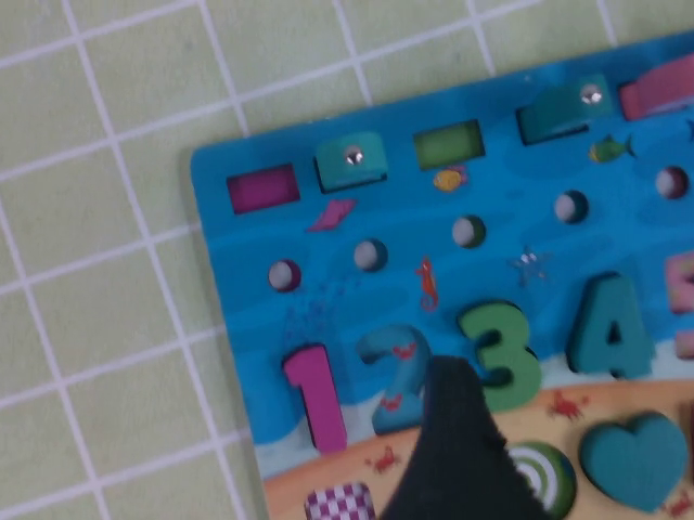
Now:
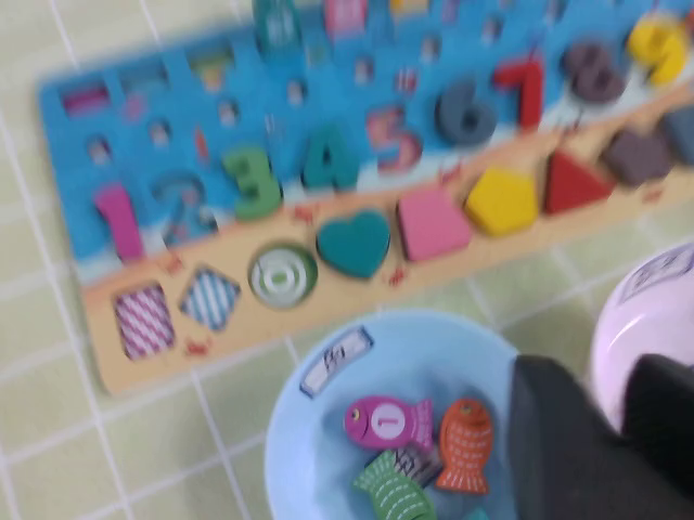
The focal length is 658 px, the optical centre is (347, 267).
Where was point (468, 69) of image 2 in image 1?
out of view
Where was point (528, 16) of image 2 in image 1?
out of view
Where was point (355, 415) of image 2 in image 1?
out of view
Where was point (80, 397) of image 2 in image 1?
out of view
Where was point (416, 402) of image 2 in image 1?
out of view
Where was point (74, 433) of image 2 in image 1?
out of view
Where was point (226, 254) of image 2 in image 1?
hidden
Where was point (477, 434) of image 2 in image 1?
out of view
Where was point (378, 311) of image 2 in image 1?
out of view
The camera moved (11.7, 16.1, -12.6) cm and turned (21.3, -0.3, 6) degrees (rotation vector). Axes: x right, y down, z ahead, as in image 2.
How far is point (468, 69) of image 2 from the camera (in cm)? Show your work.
Same point in image 1: out of view, so can't triangulate
Depth by eye ≈ 37.2 cm
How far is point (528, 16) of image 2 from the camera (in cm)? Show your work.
Same point in image 1: out of view, so can't triangulate
Depth by eye ≈ 38.5 cm
